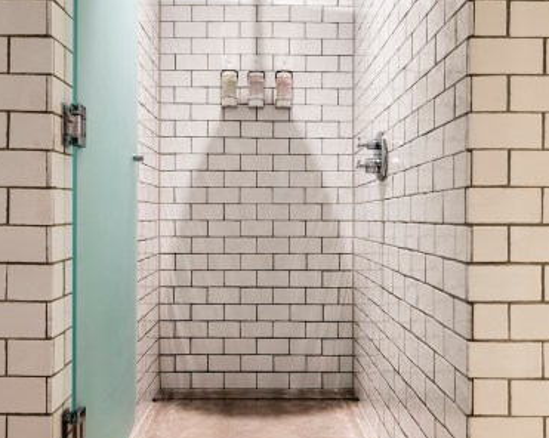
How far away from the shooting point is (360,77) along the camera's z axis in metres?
4.21

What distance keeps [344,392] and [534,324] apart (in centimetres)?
247

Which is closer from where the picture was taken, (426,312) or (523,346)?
(523,346)

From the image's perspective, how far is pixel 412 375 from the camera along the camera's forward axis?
9.50 feet

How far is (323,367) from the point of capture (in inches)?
177

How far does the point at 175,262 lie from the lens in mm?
4425

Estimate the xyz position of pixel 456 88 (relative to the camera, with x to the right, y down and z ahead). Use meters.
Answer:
(0.49, -0.35, 2.20)

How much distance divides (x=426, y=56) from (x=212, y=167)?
6.61 feet

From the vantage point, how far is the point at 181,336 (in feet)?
14.7

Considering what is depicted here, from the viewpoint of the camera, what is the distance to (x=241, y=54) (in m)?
4.36

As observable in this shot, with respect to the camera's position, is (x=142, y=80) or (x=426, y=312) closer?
(x=426, y=312)

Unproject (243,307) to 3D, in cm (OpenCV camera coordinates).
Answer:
(-16, 45, 446)

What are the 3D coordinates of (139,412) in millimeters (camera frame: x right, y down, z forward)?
(-610, 855, 3900)

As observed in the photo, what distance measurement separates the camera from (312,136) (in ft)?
14.5

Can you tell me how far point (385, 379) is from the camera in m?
3.49

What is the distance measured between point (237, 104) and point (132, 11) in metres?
1.11

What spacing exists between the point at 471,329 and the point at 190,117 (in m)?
2.57

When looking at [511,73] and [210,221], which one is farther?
[210,221]

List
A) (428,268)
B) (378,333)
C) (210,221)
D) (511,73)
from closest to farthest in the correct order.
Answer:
(511,73) < (428,268) < (378,333) < (210,221)

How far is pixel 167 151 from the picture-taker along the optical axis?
14.4 feet

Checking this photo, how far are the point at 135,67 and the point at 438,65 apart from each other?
1.49m

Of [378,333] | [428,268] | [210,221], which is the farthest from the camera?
[210,221]

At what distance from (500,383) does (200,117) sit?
2.60m
